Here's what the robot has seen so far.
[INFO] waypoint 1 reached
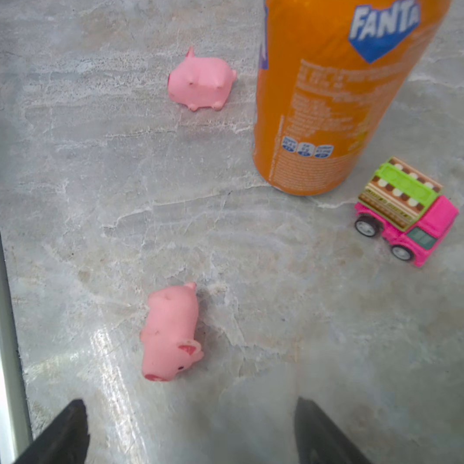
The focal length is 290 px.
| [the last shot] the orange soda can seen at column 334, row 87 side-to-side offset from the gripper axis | right 5.7 cm |
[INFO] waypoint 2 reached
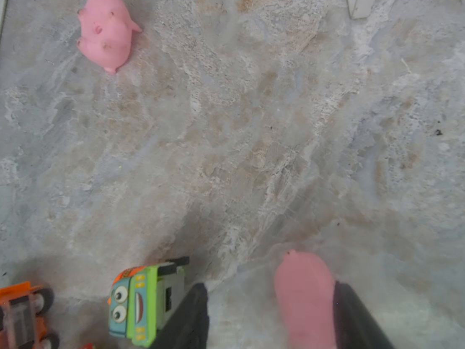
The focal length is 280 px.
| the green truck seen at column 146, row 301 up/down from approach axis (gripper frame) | down 2.5 cm |
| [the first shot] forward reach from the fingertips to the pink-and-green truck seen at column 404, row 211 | 7.7 cm |
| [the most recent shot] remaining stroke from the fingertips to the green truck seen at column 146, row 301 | 1.7 cm |
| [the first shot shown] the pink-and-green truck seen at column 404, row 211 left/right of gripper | right |
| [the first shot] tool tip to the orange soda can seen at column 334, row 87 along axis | 6.6 cm |
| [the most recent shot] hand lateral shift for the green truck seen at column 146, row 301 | left 5.1 cm |
